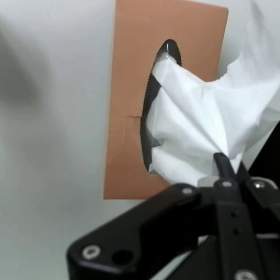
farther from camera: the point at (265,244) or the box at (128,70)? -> the box at (128,70)
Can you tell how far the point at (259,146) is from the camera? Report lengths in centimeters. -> around 49 cm
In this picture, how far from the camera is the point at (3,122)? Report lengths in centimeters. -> around 44 cm
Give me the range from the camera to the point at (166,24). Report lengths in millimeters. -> around 286 mm
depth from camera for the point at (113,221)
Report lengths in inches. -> around 4 in
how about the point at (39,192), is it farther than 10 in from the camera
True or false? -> true
